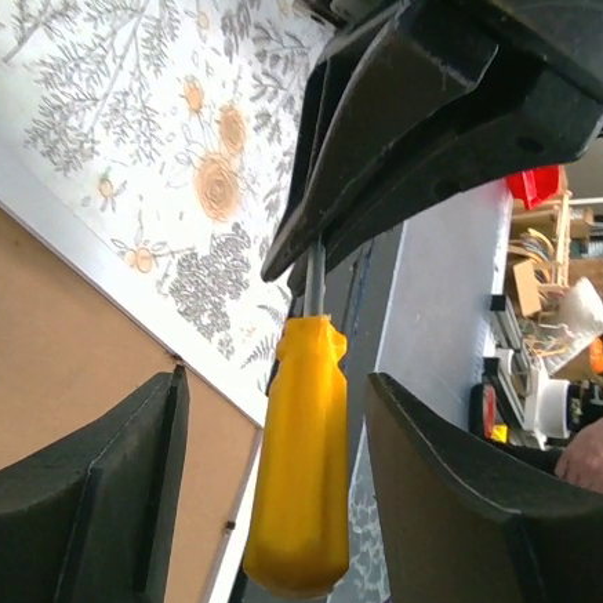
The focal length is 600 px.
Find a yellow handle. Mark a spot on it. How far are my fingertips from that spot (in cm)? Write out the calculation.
Where the fingertips would meet: pixel (277, 379), depth ≈ 14.9 cm
Yellow handle: pixel (302, 450), depth ≈ 12.0 cm
Forward = object depth - fingertip depth = 12.0 - 14.9 = -2.9 cm
Right of the fingertips ≈ 0.6 cm
Down from the fingertips ≈ 1.1 cm
Total distance = √(forward² + right² + down²) = √((-2.9)² + 0.6² + 1.1²) = 3.2 cm
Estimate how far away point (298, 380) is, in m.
0.132
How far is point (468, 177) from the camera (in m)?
0.157
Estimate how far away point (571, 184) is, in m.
4.270
